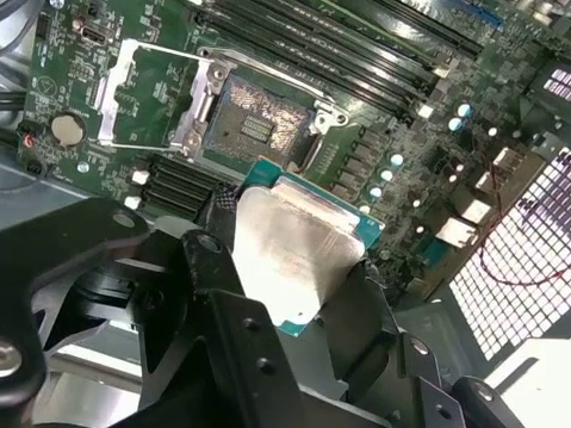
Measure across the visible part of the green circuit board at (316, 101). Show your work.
Physical span: about 29.0 cm
Edge pixels: (42, 15), (492, 157)
Apparent span = sqrt((492 - 42)^2 + (157 - 15)^2) = 472 px
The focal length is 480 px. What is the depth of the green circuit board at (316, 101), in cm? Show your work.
Distance from the camera = focal length * physical span / apparent span = 480 * 29.0 / 472 = 29.5 cm
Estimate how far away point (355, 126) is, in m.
0.306
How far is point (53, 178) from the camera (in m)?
0.333
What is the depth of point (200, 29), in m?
0.275
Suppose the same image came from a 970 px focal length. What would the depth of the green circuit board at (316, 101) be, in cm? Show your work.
Distance from the camera = focal length * physical span / apparent span = 970 * 29.0 / 472 = 59.6 cm
